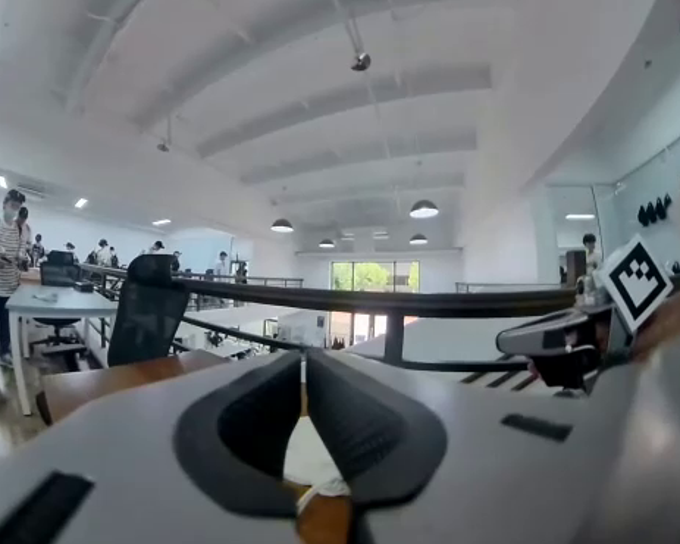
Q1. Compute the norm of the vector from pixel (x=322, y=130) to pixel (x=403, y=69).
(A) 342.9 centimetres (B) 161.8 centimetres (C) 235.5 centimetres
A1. (B) 161.8 centimetres

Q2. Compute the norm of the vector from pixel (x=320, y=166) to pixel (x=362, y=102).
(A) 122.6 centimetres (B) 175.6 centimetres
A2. (B) 175.6 centimetres

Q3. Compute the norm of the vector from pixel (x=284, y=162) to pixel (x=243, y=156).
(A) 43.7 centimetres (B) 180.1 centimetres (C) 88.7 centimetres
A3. (C) 88.7 centimetres

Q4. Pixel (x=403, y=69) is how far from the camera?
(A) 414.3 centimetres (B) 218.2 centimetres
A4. (B) 218.2 centimetres

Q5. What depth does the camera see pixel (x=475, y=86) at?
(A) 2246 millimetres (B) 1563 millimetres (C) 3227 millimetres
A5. (A) 2246 millimetres

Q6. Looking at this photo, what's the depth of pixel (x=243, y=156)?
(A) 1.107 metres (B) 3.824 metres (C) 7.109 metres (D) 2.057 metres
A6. (B) 3.824 metres

